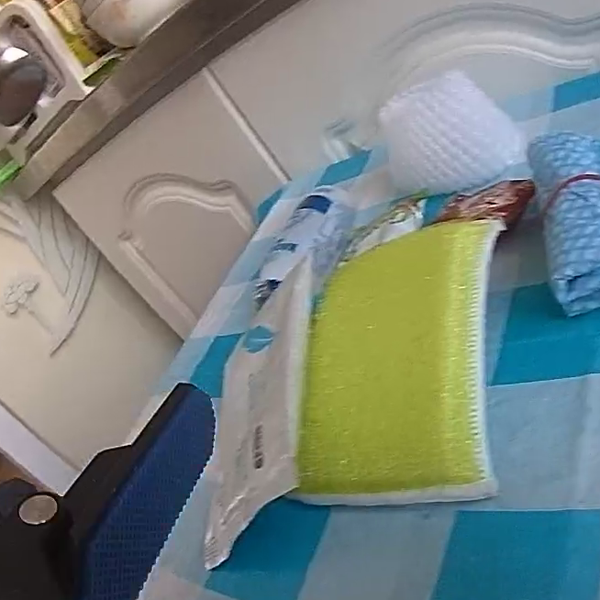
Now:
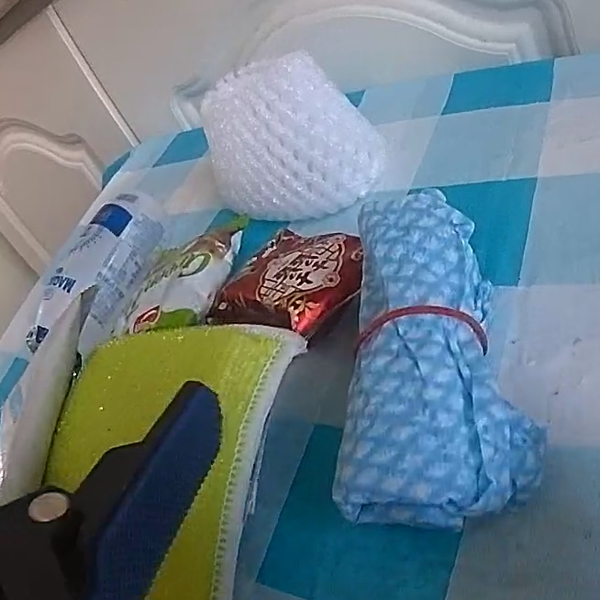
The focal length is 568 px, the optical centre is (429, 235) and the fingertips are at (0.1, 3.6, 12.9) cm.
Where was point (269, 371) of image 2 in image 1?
[490, 238]
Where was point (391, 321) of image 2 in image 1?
[565, 188]
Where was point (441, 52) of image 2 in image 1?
[541, 72]
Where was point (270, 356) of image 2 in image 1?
[486, 230]
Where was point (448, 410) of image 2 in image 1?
out of view
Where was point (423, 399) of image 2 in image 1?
[595, 214]
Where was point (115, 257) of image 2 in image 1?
[325, 228]
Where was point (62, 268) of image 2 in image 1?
[283, 238]
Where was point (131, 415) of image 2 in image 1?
[387, 286]
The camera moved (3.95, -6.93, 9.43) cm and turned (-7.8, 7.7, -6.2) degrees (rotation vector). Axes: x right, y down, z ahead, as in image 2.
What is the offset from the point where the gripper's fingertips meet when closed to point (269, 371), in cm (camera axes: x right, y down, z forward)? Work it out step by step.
Match in image 1: (490, 238)
Lens distortion: small
With the camera's turn undone = (490, 238) rotated by (7.8, -7.7, 6.2) degrees = (417, 163)
Disparity in y = 163 - 371 = -208 px
Pixels from centre = 163 - 235 = -72 px
Depth = (focal length · move down - pixels from centre · move ahead) / disparity = (568 · (-6.93) - (-72) · 9.43) / (-208) = (-3936.24 - (-678.96)) / (-208) = -3257.28 / (-208) = 15.7 cm
Right of the camera ≈ -4.6 cm
Down from the camera ≈ 3.9 cm
Offset = (right, down, depth) - fingertips = (-4.6, 3.9, 15.7) - (0.1, 3.6, 12.9) = (-4.7, 0.3, 2.8) cm
Between the fingers? no
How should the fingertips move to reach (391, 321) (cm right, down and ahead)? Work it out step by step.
Match in image 1: (565, 188)
Lens distortion: small
With the camera's turn undone = (565, 188) rotated by (7.8, -7.7, 6.2) degrees = (497, 122)
Disparity in y = 122 - 321 = -199 px
Pixels from centre = 122 - 235 = -113 px
Depth = (focal length · move down - pixels from centre · move ahead) / disparity = (568 · (-6.93) - (-113) · 9.43) / (-199) = (-3936.24 - (-1065.59)) / (-199) = -2870.65 / (-199) = 14.4 cm
Right of the camera = (x - centre x) · depth / focal length = (391 - 429) · 14.4 / 568 = -1.0 cm
Down from the camera = (y - centre y) · depth / focal length = (321 - 235) · 14.4 / 568 = 2.2 cm
Offset = (right, down, depth) - fingertips = (-1.0, 2.2, 14.4) - (0.1, 3.6, 12.9) = (-1.1, -1.4, 1.5) cm
Between the fingers? no
